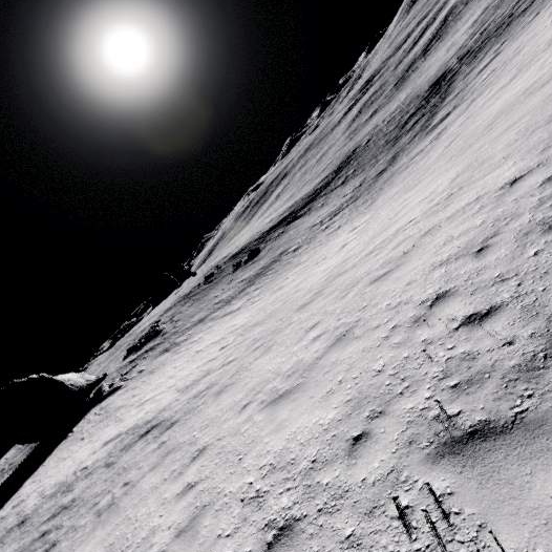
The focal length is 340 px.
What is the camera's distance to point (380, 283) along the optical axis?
8421 mm

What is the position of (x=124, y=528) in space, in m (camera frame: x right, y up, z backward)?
(-3.14, -5.22, -6.79)

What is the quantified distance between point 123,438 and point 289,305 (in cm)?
902

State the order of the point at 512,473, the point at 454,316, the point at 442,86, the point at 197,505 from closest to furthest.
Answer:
the point at 512,473, the point at 454,316, the point at 197,505, the point at 442,86

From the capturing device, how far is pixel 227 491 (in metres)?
5.23

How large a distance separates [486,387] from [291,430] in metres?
2.99

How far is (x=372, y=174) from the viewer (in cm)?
3371

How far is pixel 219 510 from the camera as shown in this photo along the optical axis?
16.2 ft

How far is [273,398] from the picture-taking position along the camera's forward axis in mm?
7046

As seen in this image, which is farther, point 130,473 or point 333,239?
point 333,239

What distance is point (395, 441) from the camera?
3.84 meters

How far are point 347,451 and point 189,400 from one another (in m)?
9.35

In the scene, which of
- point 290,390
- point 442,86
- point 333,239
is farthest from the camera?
point 442,86

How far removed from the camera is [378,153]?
37.5 meters

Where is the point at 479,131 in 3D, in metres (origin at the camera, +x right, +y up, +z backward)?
(9.83, 6.99, -16.65)

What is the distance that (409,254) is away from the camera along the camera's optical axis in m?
8.77

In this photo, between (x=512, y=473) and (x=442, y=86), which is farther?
(x=442, y=86)

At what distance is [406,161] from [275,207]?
45.5 metres

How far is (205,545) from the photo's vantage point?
4.50 metres

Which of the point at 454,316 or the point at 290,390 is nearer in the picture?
the point at 454,316

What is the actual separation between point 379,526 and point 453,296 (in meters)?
3.67

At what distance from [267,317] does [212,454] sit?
31.2ft

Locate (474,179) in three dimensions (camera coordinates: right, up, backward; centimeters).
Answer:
(596, 288, -1029)
